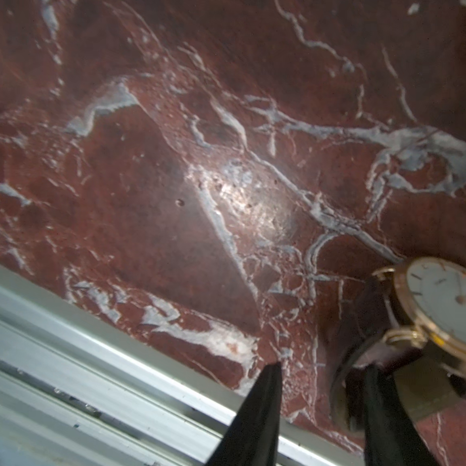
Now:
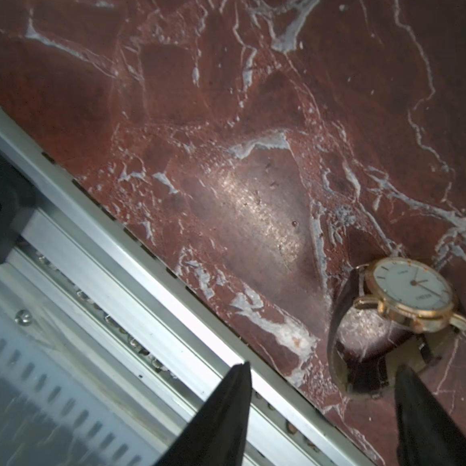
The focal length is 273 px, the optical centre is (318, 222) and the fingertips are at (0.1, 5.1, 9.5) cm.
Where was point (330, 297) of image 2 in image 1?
[254, 284]
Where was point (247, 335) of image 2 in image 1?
[173, 353]
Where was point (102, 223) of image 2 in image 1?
out of view
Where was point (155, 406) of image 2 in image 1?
[102, 455]
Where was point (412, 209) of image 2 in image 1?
[321, 140]
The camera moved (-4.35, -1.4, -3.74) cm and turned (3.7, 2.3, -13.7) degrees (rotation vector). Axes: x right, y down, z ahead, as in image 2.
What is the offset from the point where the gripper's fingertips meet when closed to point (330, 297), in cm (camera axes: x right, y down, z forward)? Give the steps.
Match in image 1: (254, 284)
Lens distortion: small
Without the rotation = (254, 284) rotated by (-3.7, -2.3, 13.7) degrees = (226, 285)
Parallax in x = 226 − 330 = -104 px
Pixels from centre = 226 − 318 = -92 px
Depth = (focal length × move right − pixels from centre × move ahead) ÷ parallax = (273 × (-4.35) − (-92) × (-3.74)) ÷ (-104) = (-1187.55 − 344.08) ÷ (-104) = -1531.63 ÷ (-104) = 14.7 cm
Right of the camera ≈ 0.6 cm
Down from the camera ≈ 3.7 cm
Offset = (right, down, depth) − fingertips = (0.6, 3.7, 14.7) − (0.1, 5.1, 9.5) = (0.5, -1.4, 5.2) cm
Between the fingers? no
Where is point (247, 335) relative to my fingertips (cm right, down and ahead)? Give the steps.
Match in image 1: (173, 353)
Lens distortion: small
Without the rotation = (173, 353) rotated by (-3.7, -2.3, 13.7) degrees = (123, 337)
Parallax in x = 123 − 247 = -124 px
Pixels from centre = 123 − 318 = -195 px
Depth = (focal length × move right − pixels from centre × move ahead) ÷ parallax = (273 × (-4.35) − (-195) × (-3.74)) ÷ (-124) = (-1187.55 − 729.3) ÷ (-124) = -1916.85 ÷ (-124) = 15.5 cm
Right of the camera ≈ -4.1 cm
Down from the camera ≈ 5.9 cm
Offset = (right, down, depth) − fingertips = (-4.1, 5.9, 15.5) − (0.1, 5.1, 9.5) = (-4.2, 0.8, 6.0) cm
Between the fingers? no
